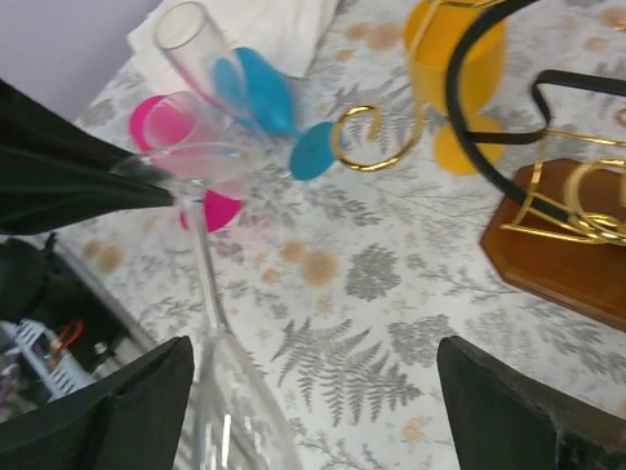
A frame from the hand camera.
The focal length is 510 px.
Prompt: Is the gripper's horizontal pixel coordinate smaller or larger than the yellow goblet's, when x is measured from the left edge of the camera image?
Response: Smaller.

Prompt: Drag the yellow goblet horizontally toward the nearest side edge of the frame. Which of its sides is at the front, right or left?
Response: Right.

